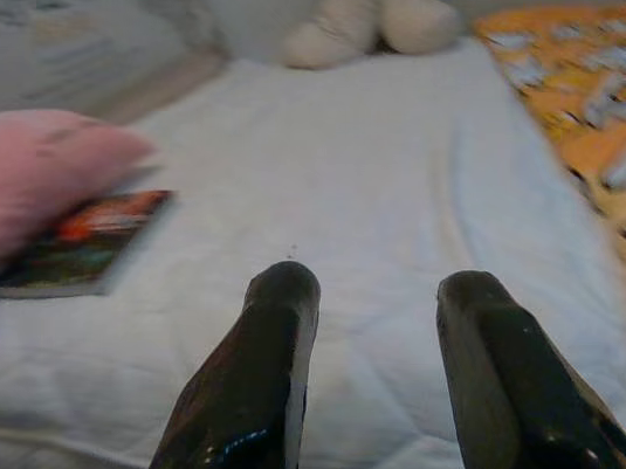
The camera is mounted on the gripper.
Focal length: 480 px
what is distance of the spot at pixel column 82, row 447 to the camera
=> Estimated at 442 mm.
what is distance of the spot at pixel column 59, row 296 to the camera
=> Estimated at 507 mm.
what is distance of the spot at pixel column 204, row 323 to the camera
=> Estimated at 438 mm.
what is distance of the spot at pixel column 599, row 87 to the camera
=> Estimated at 706 mm.
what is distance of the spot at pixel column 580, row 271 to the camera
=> Estimated at 383 mm.
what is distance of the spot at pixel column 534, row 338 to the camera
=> Estimated at 69 mm.
